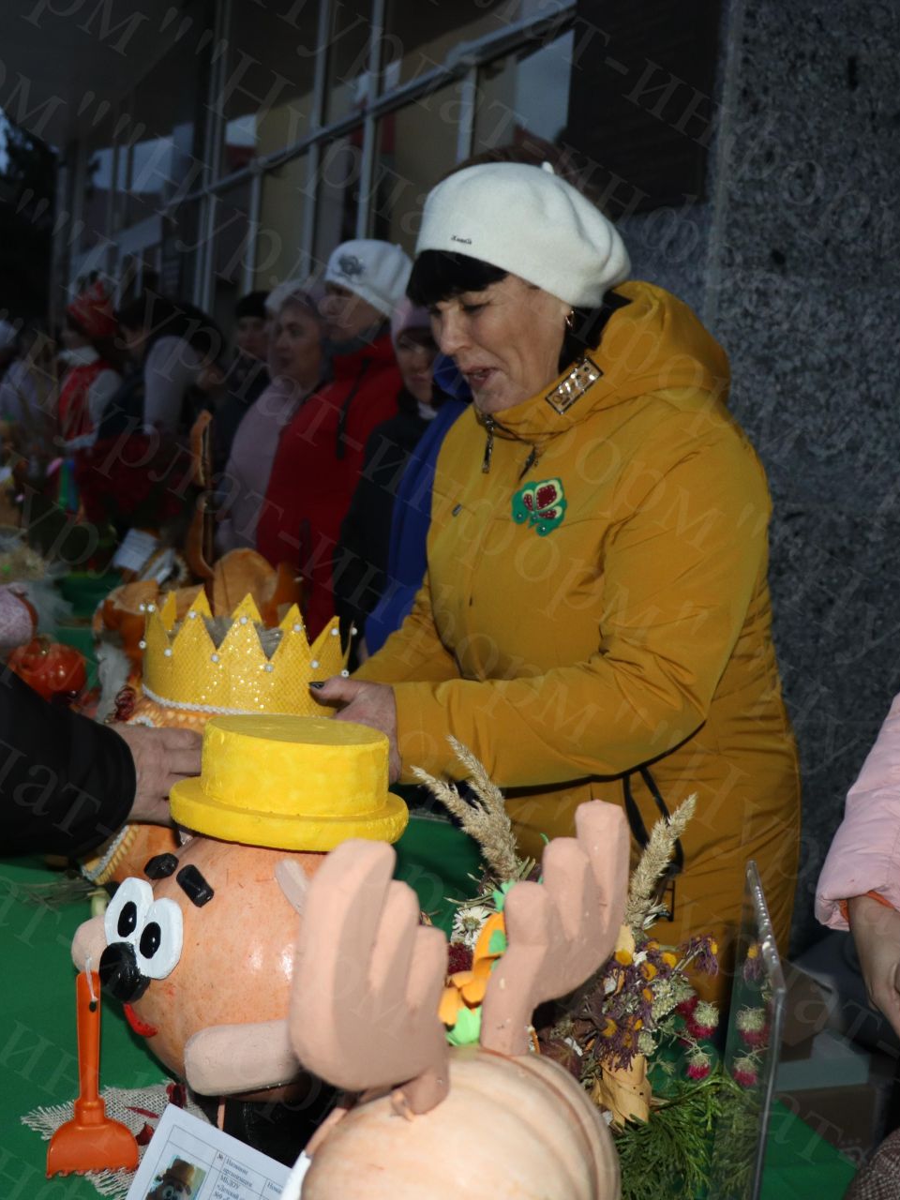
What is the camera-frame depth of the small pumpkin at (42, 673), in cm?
273.4
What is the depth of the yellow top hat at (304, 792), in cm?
124.2
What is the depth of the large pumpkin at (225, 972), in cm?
123.2
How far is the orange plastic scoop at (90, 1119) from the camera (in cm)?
137.3
